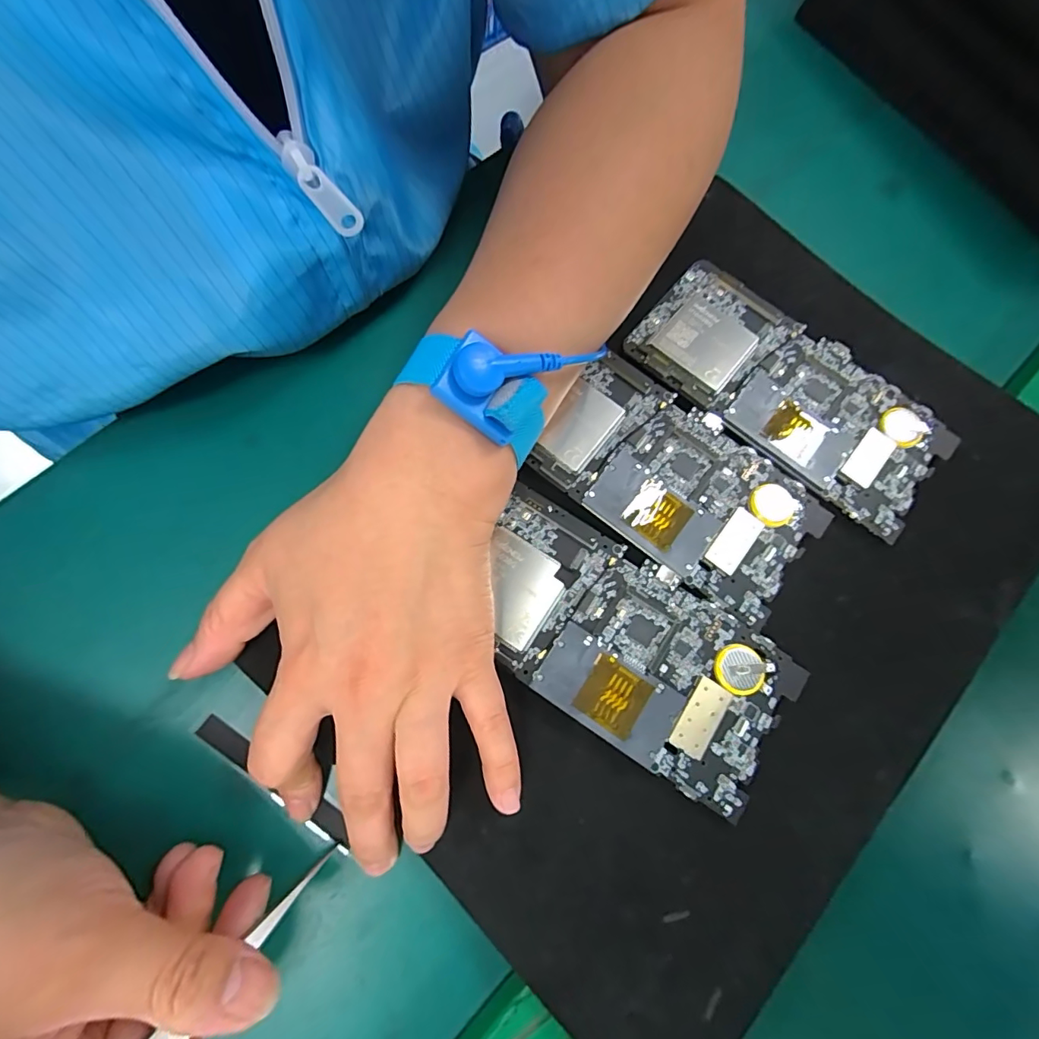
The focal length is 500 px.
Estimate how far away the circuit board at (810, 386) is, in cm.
24.4
